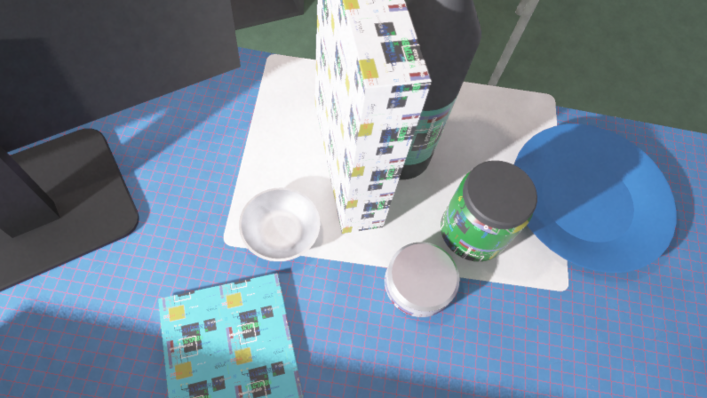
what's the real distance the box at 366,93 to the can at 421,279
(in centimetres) 27.2 centimetres.
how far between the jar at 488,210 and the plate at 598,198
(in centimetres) 23.7 centimetres.
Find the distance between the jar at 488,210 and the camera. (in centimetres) 57.0 centimetres.
